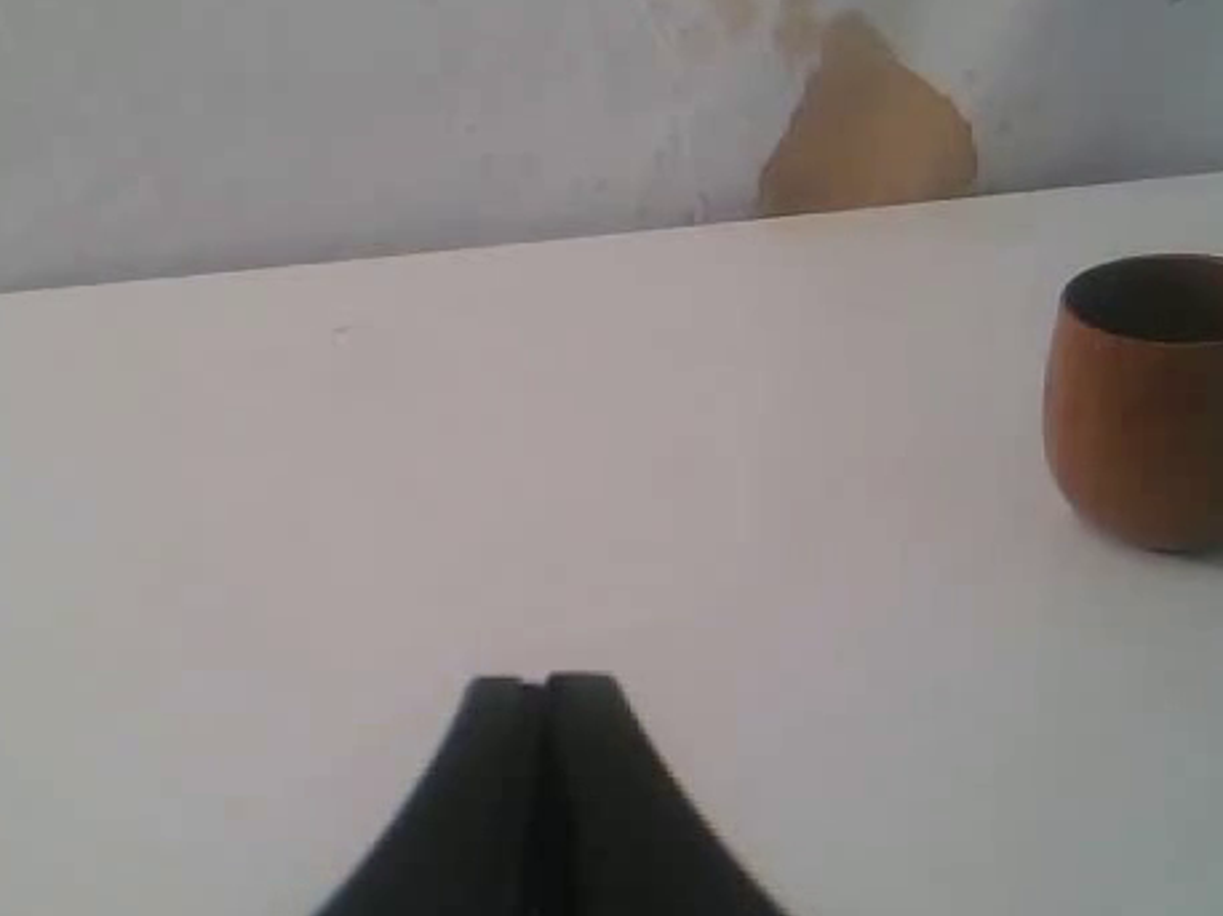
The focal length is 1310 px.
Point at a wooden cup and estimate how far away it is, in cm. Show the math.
Location: (1173, 404)
Opposite edges: (1176, 255), (1176, 554)
Span in pixels = 554 − 255 = 299 px
Actual span ≈ 9.5 cm
Distance = focal length × actual span / span in pixels = 1310 × 9.5 / 299 = 41.6 cm
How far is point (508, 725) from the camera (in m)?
0.10
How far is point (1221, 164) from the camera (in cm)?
66.1
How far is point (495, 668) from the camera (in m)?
0.41
